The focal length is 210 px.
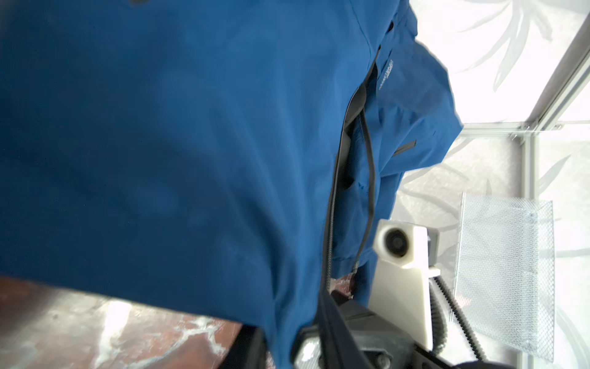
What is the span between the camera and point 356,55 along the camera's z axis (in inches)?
8.37

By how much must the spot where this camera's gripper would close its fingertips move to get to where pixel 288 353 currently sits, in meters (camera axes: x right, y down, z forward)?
(-0.002, 0.031, 0.012)

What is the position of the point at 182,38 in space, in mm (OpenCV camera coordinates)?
(-53, -64, 97)

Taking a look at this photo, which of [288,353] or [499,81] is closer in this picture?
[288,353]

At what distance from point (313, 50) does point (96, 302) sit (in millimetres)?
195

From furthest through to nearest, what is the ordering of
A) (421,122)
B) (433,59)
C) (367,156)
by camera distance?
(433,59) → (421,122) → (367,156)

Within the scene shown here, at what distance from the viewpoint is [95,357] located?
0.103 m

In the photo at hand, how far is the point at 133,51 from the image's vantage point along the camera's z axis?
0.088 m

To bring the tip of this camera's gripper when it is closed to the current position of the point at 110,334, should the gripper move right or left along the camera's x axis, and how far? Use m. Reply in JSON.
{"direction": "left", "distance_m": 0.094}

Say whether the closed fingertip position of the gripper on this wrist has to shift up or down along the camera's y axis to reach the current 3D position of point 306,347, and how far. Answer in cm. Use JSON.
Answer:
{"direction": "down", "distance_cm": 2.8}

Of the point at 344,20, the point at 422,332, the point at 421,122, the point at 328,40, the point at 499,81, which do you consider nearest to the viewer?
the point at 422,332

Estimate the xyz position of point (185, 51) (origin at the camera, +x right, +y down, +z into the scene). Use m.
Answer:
(-0.052, -0.059, 0.098)

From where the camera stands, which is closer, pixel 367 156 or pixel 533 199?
pixel 367 156

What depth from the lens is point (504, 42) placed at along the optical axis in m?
0.500

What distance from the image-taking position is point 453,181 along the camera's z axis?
2.415 feet

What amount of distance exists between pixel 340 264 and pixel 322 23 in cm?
26.3

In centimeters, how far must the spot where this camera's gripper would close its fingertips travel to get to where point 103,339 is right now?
9.9

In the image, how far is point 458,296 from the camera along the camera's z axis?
23.88 inches

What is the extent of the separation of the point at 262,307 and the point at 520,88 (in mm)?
871

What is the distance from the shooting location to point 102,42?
0.082 meters

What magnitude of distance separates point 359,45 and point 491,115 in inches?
29.90

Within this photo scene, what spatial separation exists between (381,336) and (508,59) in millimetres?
746

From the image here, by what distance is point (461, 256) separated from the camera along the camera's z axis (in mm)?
637

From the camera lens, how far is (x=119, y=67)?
86 millimetres

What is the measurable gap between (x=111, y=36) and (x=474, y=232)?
2.865ft

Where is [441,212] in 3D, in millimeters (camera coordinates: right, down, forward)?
(516, 94, 721)

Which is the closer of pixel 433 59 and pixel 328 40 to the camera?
pixel 328 40
